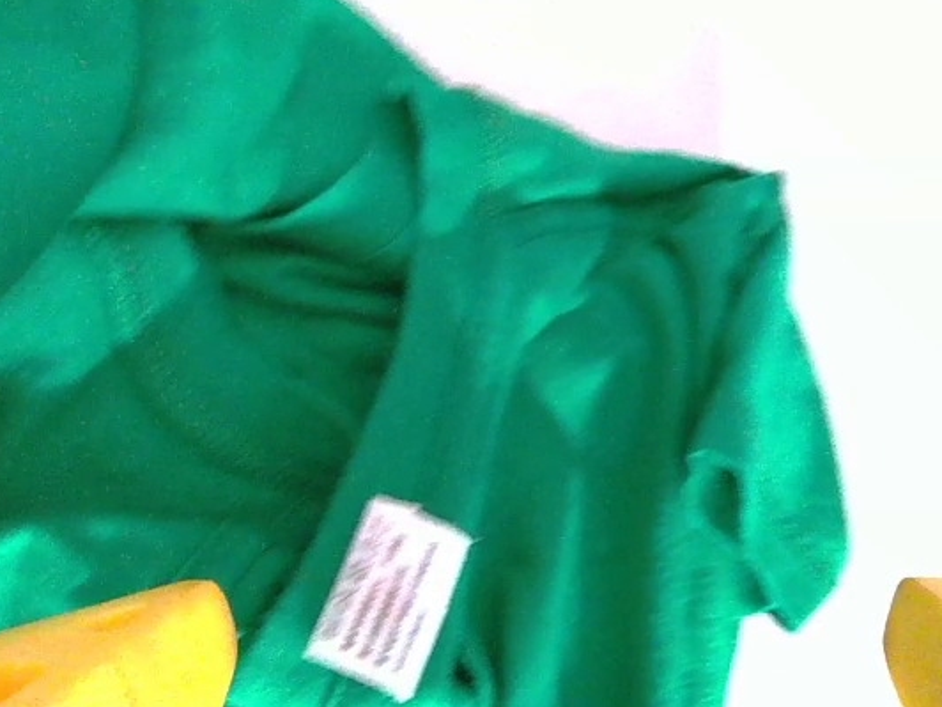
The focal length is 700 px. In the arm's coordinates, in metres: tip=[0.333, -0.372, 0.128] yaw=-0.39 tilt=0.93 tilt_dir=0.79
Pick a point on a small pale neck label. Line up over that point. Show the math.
Small pale neck label: at (390, 598)
Spot straight below the gripper: (450, 624)
Error right in the image: about -0.013 m
Error up in the image: about 0.005 m
Image right, in the arm's axes = (cos(yaw), sin(yaw)) = (cos(-0.39), sin(-0.39)) = (0.925, -0.380)
Image up, in the arm's axes = (-sin(yaw), cos(yaw)) = (0.380, 0.925)
Move = error right * image right + error up * image up = -0.013 * (0.925, -0.380) + 0.005 * (0.380, 0.925) = (-0.010, 0.010) m
Goal = tip + move = (0.333, -0.372) + (-0.010, 0.010) = (0.323, -0.362) m
Distance to move = sqrt((-0.010)^2 + 0.010^2) = 0.014 m
Lined up to begin with (within 0.02 m)? 0.014 < 0.02, so yes
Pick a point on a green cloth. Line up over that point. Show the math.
Green cloth: at (294, 279)
Spot straight below the gripper: (450, 624)
Error right in the image: about -0.035 m
Error up in the image: about 0.084 m
Image right, in the arm's axes = (cos(yaw), sin(yaw)) = (cos(-0.39), sin(-0.39)) = (0.925, -0.380)
Image up, in the arm's axes = (-sin(yaw), cos(yaw)) = (0.380, 0.925)
Move = error right * image right + error up * image up = -0.035 * (0.925, -0.380) + 0.084 * (0.380, 0.925) = (0.000, 0.091) m
Goal = tip + move = (0.333, -0.372) + (0.000, 0.091) = (0.333, -0.281) m
Distance to move = sqrt(0.000^2 + 0.091^2) = 0.091 m
Lined up to begin with (within 0.02 m)? 0.091 >= 0.02, so no
